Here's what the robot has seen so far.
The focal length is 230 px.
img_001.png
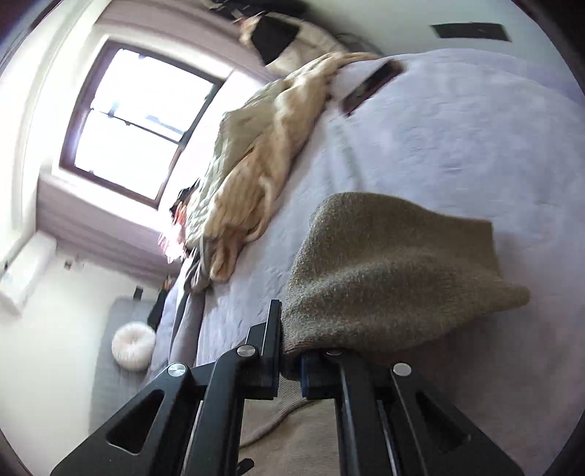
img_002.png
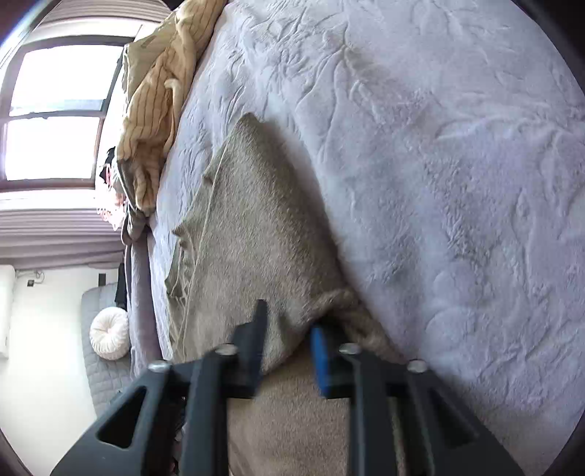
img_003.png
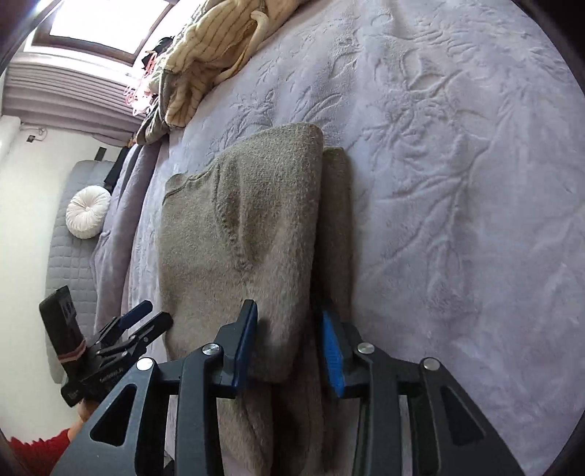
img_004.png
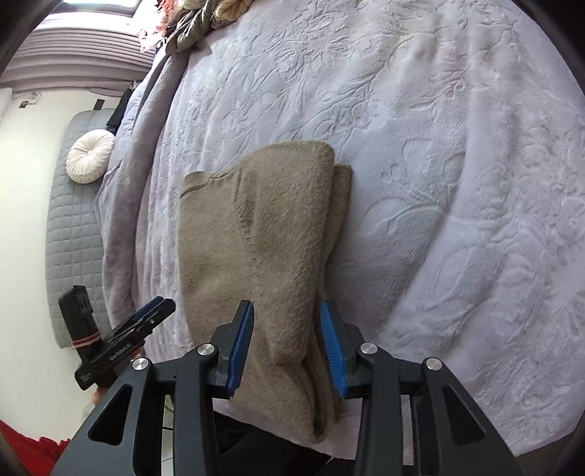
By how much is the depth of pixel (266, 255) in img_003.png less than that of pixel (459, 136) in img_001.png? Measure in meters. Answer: 0.030
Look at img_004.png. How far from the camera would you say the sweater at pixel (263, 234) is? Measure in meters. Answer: 0.173
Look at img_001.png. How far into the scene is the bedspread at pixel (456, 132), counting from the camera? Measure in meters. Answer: 0.165
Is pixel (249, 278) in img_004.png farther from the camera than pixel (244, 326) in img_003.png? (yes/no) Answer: Yes
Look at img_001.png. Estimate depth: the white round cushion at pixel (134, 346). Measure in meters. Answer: 1.160
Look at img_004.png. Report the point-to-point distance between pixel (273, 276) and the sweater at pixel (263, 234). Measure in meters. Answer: 0.033
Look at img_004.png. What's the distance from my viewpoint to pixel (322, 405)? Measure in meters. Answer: 0.148
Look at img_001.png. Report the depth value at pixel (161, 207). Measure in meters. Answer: 1.883
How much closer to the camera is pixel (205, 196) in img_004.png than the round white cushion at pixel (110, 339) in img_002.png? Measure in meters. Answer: 0.747
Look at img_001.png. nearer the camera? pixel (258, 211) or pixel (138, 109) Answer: pixel (258, 211)
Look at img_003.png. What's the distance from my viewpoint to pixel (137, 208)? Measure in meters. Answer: 0.571
